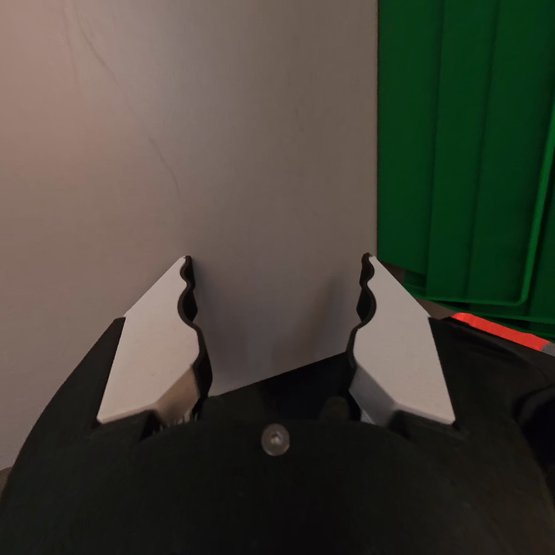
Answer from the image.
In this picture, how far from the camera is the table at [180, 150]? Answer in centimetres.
13.1 cm
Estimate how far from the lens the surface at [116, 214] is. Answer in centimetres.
12.6 cm
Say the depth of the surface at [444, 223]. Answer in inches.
5.2 in
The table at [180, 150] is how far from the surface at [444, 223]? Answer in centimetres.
15.4 cm
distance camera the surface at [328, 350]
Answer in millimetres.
198 mm
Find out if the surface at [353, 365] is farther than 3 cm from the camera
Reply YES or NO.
YES
